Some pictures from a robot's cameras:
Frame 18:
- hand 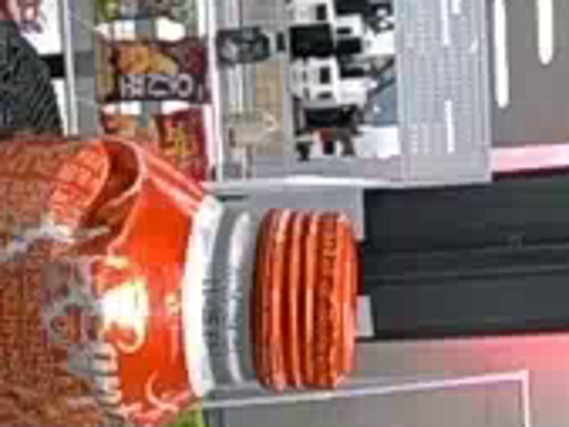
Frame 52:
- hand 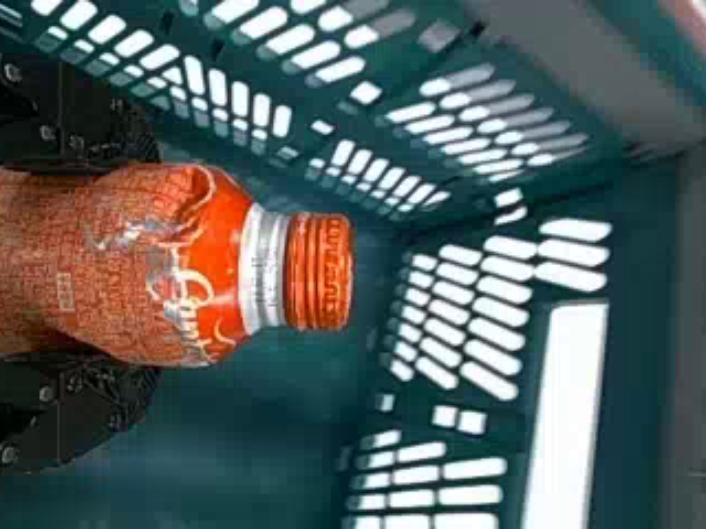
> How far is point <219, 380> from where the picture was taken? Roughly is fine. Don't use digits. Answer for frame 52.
One foot.
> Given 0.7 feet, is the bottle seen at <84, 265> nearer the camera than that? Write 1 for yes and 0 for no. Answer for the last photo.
1
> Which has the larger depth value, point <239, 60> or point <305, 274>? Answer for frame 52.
Point <239, 60>.
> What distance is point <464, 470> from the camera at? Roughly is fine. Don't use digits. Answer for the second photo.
One foot.
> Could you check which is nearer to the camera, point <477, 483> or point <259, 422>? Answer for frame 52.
Point <477, 483>.
